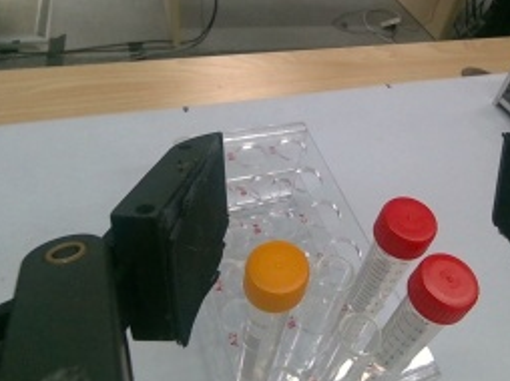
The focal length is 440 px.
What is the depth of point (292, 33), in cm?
183.4
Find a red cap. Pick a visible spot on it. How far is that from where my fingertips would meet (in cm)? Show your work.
Where the fingertips would meet: pixel (355, 164), depth ≈ 11.2 cm
Red cap: pixel (442, 289), depth ≈ 13.8 cm
Forward = object depth − fingertip depth = 13.8 − 11.2 = 2.6 cm
Right of the fingertips ≈ 3.0 cm
Down from the fingertips ≈ 4.0 cm
Distance = √(forward² + right² + down²) = √(2.6² + 3.0² + 4.0²) = 5.6 cm
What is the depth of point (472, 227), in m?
0.327
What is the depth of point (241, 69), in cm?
45.2
